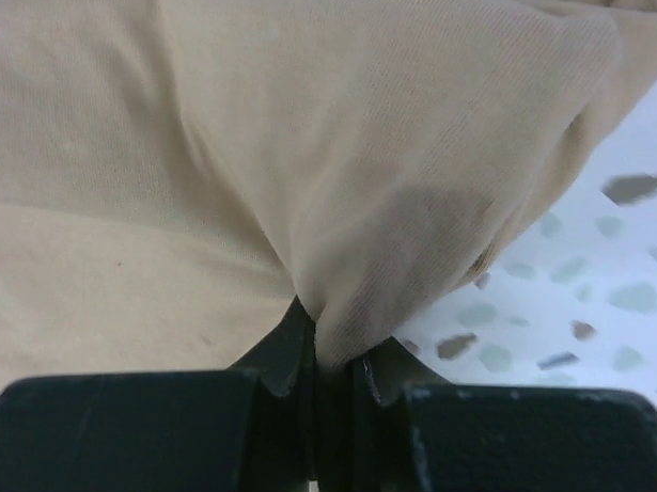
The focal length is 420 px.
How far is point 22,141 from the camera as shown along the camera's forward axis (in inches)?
5.45

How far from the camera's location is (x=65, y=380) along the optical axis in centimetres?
3.4

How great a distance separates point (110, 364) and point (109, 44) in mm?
135

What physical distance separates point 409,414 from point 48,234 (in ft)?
0.544

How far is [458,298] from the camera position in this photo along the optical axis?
0.170m

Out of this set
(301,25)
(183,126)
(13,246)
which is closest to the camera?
(301,25)

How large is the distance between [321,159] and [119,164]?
68mm

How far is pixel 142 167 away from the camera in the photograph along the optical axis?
0.443ft

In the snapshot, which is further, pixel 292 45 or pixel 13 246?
pixel 13 246

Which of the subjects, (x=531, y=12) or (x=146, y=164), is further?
(x=146, y=164)

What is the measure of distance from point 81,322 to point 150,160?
0.086 m

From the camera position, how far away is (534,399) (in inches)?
1.25

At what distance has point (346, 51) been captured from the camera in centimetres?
10.9

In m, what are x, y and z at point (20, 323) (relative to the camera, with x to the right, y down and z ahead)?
(-0.131, 0.033, 0.179)

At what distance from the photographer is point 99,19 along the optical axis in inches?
4.79

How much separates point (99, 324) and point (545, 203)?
0.577 ft

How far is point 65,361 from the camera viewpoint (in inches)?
7.46

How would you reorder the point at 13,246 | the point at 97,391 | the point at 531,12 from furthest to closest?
the point at 13,246 → the point at 531,12 → the point at 97,391

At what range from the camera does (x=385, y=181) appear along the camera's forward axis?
0.105m

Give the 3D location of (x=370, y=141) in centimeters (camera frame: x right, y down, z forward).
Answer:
(1.1, -2.7, 10.7)

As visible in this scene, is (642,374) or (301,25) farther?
(642,374)

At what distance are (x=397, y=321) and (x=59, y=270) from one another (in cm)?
13.6

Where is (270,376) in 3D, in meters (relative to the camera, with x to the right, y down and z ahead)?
(-0.010, 0.023, 0.075)
